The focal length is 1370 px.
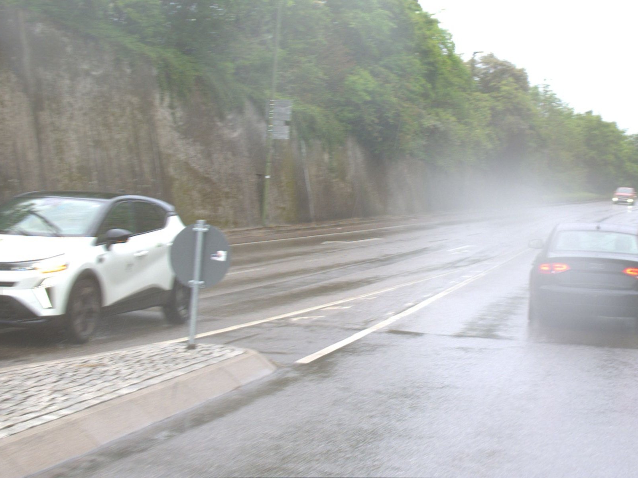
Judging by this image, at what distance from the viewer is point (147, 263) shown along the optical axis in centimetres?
1529

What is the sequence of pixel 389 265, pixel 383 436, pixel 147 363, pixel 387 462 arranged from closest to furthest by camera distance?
pixel 387 462 → pixel 383 436 → pixel 147 363 → pixel 389 265

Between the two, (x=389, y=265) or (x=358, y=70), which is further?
(x=358, y=70)

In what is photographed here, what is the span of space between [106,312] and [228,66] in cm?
2606

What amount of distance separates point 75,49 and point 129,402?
21.6 m

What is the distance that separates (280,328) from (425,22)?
41343 mm

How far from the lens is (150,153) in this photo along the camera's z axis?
32.7 m

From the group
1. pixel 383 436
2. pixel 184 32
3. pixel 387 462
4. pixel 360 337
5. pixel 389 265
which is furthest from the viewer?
pixel 184 32

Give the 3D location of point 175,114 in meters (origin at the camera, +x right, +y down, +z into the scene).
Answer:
(-3.63, -3.12, 34.57)

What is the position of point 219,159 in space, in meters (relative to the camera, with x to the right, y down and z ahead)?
(-2.69, -2.14, 36.97)

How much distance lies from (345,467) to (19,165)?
19.8 meters

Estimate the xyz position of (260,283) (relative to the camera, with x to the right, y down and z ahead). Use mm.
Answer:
(-964, 721, 22503)

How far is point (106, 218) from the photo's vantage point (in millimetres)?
16984

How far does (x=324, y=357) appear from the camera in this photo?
13.4 metres

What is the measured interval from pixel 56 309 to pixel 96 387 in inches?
160

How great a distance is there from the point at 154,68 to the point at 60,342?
20.8 metres

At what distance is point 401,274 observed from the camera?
25.8 metres

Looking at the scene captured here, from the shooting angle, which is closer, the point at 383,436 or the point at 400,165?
the point at 383,436

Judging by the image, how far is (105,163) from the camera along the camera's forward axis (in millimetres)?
30287

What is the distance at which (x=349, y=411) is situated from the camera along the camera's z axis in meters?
10.3

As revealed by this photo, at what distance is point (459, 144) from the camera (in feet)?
209

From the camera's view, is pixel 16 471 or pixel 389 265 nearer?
pixel 16 471

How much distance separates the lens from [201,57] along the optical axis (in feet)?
122
